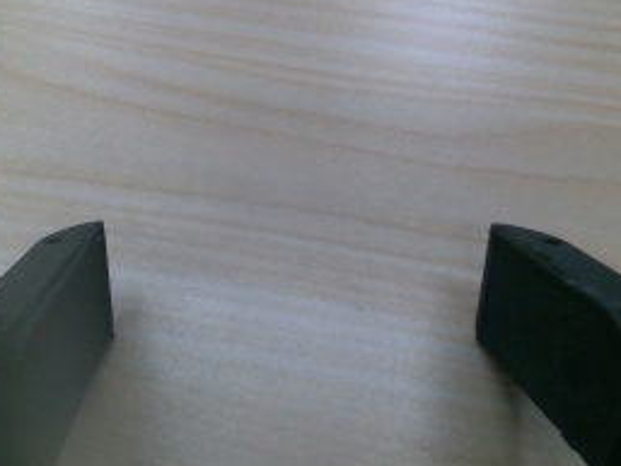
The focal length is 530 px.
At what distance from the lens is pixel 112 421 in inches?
3.67

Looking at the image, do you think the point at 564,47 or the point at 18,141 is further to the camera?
the point at 564,47

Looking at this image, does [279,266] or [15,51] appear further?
[15,51]

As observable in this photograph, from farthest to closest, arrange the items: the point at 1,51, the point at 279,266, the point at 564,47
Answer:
1. the point at 564,47
2. the point at 1,51
3. the point at 279,266

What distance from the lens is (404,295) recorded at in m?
0.11

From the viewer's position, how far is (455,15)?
156mm

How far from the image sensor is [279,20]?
148 millimetres

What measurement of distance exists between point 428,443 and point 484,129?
3.05 inches

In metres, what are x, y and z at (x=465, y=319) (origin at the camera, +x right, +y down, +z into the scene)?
(0.031, 0.018, 0.112)

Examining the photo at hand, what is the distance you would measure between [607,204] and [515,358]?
0.203 feet

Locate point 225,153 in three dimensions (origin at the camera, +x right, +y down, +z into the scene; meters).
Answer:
(-0.021, -0.019, 0.125)

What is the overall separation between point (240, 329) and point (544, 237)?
5.7 centimetres

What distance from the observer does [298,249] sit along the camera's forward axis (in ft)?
0.38

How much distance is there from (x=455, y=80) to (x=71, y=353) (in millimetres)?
117

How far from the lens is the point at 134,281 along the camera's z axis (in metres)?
0.11

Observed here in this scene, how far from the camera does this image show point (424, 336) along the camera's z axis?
10.9cm

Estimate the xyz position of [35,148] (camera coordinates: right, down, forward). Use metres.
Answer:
(-0.066, -0.020, 0.119)

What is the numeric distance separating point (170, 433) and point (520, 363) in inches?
2.39

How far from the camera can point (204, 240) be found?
4.45 inches

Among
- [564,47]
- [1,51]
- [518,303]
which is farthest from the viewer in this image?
[564,47]

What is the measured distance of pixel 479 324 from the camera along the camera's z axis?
0.11m

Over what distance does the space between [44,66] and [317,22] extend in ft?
0.25

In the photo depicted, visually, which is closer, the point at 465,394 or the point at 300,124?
the point at 465,394
